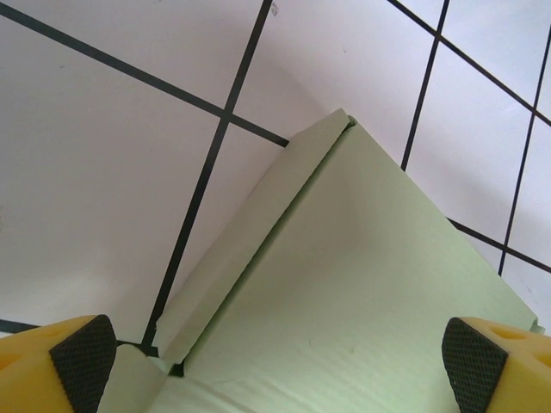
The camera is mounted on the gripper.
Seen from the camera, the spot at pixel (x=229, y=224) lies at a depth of 146 mm.
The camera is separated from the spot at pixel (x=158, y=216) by 134 mm.
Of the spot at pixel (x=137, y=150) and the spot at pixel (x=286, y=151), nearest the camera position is the spot at pixel (x=137, y=150).
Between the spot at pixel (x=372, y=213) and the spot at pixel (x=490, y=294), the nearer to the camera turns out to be the spot at pixel (x=372, y=213).
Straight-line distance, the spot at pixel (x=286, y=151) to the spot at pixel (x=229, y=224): 41 mm.
